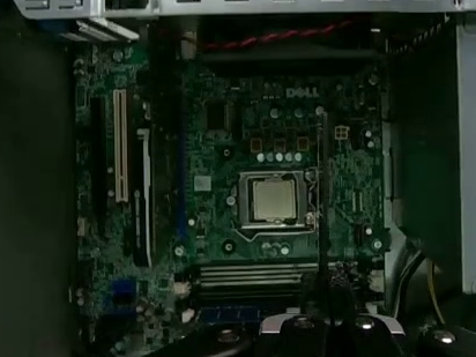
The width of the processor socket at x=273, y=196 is 0.054m.
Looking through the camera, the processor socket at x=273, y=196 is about 0.362m away.
